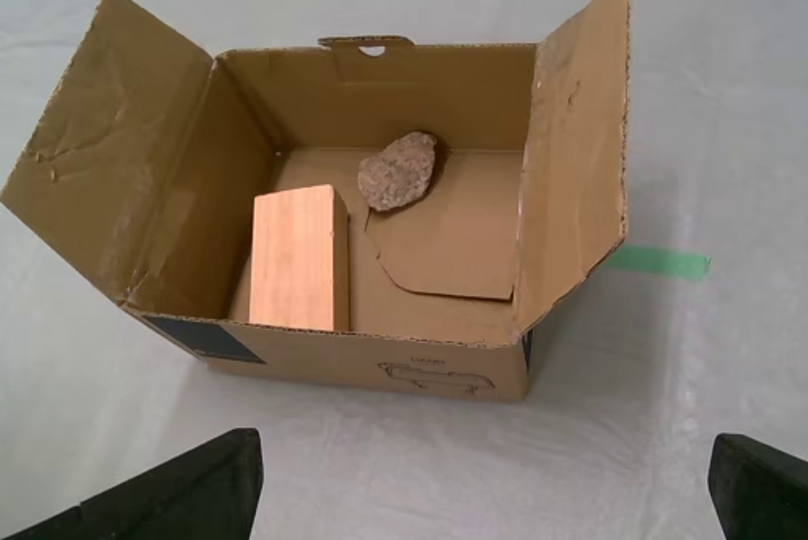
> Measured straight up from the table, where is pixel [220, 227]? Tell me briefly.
Its height is 3.8 cm.
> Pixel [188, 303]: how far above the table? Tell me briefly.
It's 4.5 cm up.
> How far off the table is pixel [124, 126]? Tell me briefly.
It's 13.3 cm up.
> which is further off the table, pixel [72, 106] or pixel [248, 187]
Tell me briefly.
It's pixel [72, 106].
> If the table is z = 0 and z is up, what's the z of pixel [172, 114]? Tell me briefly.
Its height is 11.0 cm.
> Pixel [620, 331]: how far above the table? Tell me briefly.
It's 0.0 cm up.
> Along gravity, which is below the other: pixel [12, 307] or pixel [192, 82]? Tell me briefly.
It's pixel [12, 307].
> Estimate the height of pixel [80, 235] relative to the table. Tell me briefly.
It's 13.0 cm up.
